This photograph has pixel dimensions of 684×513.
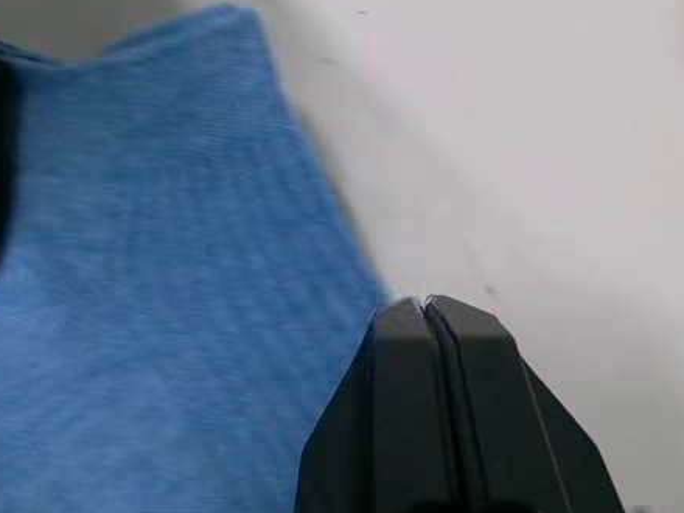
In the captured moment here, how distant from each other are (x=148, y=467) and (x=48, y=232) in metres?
0.045

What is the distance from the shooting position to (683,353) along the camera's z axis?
0.112m

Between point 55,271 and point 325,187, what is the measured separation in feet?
0.166

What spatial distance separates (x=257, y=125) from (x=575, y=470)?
0.092m

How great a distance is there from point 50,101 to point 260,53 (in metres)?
0.044

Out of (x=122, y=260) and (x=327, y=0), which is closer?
(x=122, y=260)

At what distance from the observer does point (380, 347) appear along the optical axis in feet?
0.233

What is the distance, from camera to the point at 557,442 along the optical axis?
0.064 m

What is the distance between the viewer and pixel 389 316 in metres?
0.079

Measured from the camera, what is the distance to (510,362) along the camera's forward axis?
7.1 centimetres

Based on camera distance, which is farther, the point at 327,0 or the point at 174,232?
the point at 327,0

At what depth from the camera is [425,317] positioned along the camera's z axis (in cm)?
8.3

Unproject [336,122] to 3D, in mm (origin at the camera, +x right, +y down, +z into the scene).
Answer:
(-1, -31, 141)

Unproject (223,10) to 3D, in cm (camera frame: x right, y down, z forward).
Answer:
(-2.7, -5.6, 13.9)

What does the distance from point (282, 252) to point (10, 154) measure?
0.197ft

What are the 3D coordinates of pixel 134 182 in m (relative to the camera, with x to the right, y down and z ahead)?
(-0.038, -0.014, 0.114)

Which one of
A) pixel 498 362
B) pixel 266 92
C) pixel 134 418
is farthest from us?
pixel 266 92

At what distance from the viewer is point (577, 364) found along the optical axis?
0.112 m

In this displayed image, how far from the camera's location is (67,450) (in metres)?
0.094

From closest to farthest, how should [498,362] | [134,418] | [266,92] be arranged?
1. [498,362]
2. [134,418]
3. [266,92]

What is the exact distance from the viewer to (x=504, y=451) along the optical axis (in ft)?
0.200

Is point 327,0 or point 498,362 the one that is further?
point 327,0

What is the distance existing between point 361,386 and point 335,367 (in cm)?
2.5
